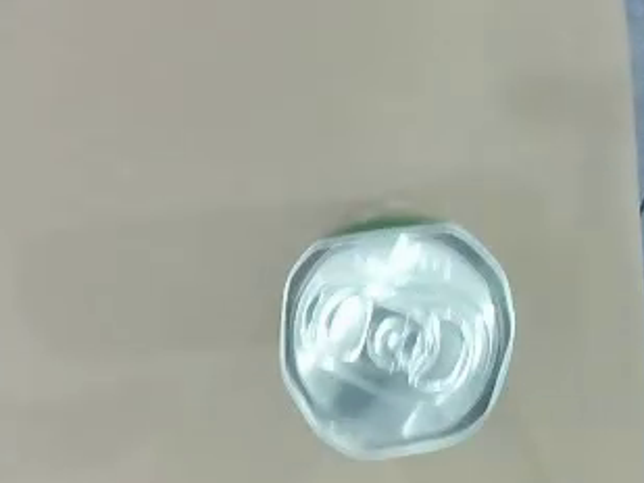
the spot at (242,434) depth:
29.2 centimetres
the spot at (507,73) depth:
27.4 centimetres
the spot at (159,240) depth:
29.0 centimetres
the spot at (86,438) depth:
29.8 centimetres
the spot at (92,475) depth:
29.9 centimetres
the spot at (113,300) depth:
29.3 centimetres
